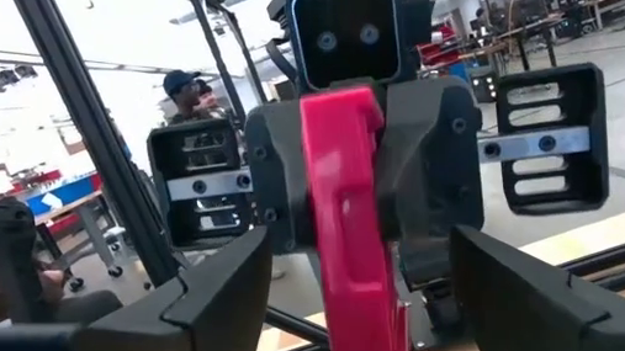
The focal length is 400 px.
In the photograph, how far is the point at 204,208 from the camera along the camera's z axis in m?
0.19

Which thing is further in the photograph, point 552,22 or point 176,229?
point 552,22

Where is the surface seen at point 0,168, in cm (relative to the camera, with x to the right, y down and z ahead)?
(-304.0, -7.2, 400.2)

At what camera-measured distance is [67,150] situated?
14.690 ft

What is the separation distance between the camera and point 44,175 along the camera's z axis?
4.29 metres

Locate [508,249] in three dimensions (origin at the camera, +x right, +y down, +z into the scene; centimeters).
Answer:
(4.3, 1.6, 8.6)

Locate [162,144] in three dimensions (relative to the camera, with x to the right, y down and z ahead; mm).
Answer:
(-66, -14, 179)

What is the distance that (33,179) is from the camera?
4.20 meters

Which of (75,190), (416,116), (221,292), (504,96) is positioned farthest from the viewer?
(75,190)

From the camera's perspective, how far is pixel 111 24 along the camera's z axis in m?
4.30

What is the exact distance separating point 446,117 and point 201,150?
0.11 metres

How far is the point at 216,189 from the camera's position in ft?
0.58

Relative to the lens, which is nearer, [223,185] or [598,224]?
[223,185]

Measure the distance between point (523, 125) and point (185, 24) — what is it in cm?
498.3

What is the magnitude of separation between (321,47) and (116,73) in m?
4.78

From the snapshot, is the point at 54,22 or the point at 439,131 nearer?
the point at 439,131

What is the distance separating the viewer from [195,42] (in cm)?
467.5

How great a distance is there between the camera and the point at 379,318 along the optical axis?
0.266 ft

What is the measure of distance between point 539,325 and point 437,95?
8.9cm

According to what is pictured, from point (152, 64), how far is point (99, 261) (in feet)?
7.18

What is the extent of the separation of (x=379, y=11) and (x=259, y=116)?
71 mm

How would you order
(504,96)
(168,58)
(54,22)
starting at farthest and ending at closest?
(168,58) > (54,22) > (504,96)

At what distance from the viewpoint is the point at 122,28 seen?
434.4 centimetres
